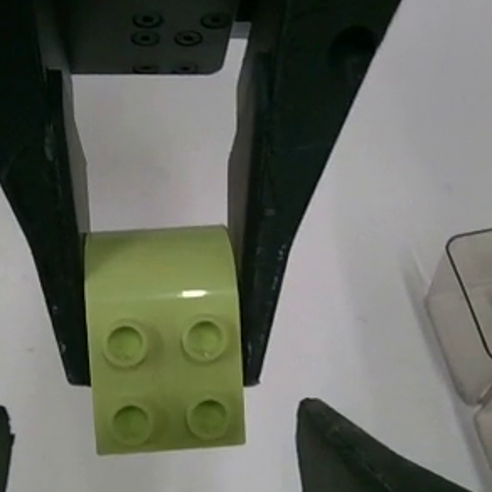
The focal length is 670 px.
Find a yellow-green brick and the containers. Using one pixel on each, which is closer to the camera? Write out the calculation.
Yellow-green brick: pixel (162, 336), depth ≈ 14.0 cm
Containers: pixel (477, 268), depth ≈ 38.9 cm
Depths: 14.0 < 38.9
Closer to the camera: yellow-green brick
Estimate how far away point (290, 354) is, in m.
0.401
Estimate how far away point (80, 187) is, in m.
0.139
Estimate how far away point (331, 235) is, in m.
0.435
